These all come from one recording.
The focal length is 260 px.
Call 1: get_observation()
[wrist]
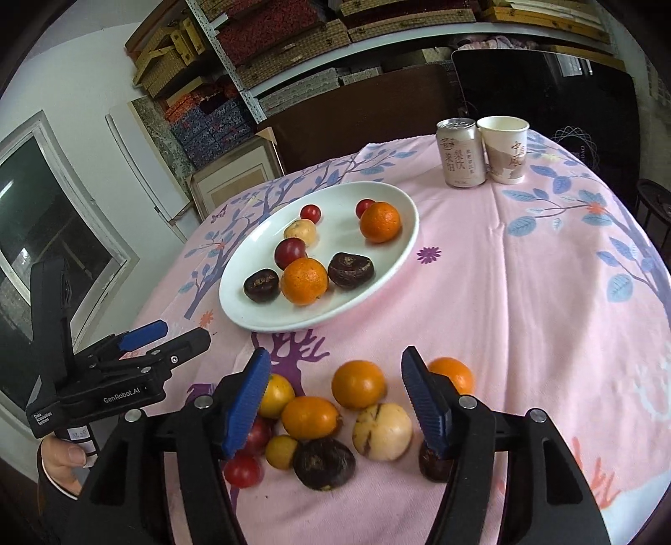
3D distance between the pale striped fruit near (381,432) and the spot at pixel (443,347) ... 3.4 inches
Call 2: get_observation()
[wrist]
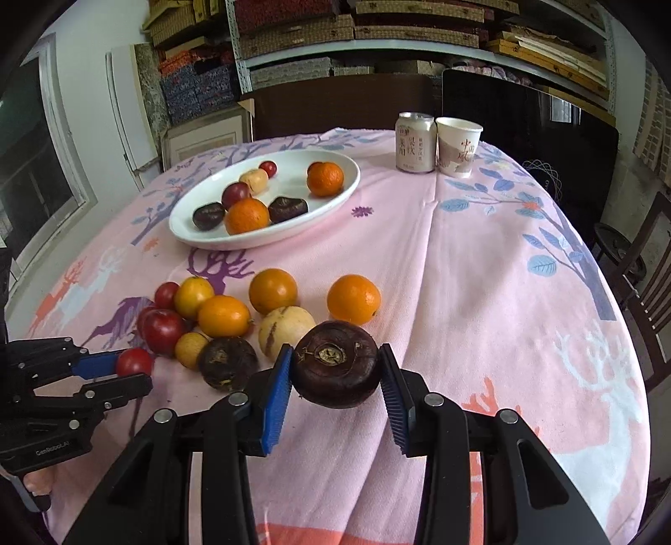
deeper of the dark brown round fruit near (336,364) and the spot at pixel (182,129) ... the spot at pixel (182,129)
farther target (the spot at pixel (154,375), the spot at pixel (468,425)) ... the spot at pixel (154,375)
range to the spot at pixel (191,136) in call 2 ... 41.8 inches
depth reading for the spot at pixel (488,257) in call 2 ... 8.4 inches
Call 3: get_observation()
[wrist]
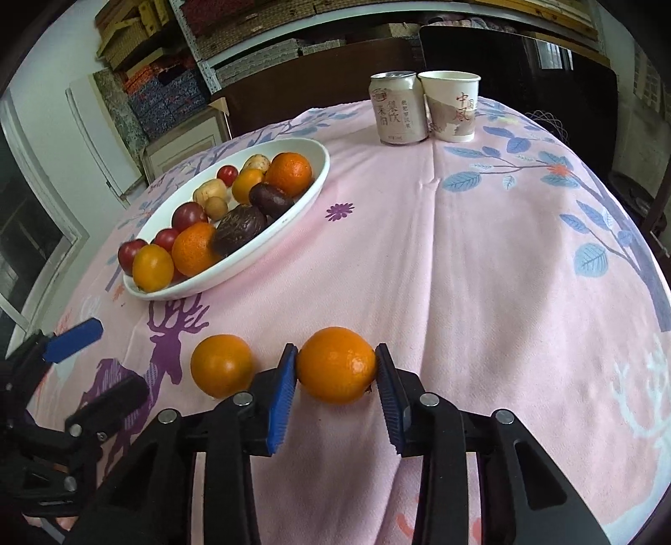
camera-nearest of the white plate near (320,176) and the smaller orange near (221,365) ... the smaller orange
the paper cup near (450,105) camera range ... 8.3 inches
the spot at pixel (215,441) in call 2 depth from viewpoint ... 2.2 inches
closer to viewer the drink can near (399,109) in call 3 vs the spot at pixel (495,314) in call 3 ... the spot at pixel (495,314) in call 3
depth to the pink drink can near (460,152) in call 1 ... 10.7 inches
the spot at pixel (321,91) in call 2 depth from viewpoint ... 35.5 inches
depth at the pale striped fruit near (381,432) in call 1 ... 5.3 inches
